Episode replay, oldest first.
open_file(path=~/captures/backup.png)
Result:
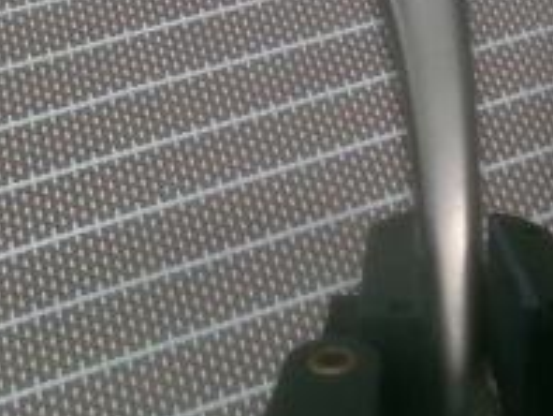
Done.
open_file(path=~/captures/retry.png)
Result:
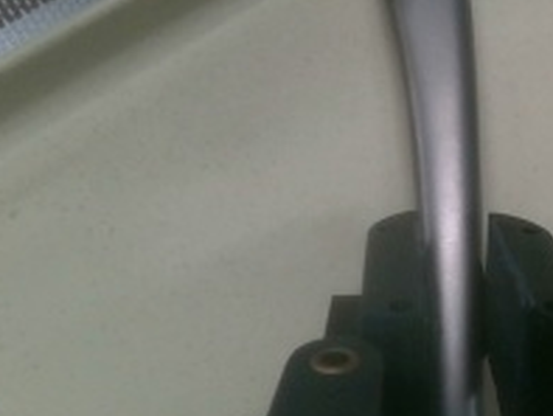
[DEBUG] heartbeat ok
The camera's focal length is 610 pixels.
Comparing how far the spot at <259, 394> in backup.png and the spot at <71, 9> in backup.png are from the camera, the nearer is the spot at <259, 394> in backup.png.
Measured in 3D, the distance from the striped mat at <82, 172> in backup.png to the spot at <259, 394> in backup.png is 0.054 meters.
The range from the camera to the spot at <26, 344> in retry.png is 0.119 meters.
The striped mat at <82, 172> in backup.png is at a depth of 0.124 meters.
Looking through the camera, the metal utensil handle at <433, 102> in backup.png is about 0.105 meters away.
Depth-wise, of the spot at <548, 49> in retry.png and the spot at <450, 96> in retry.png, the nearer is the spot at <450, 96> in retry.png.
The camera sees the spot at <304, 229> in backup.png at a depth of 0.114 meters.
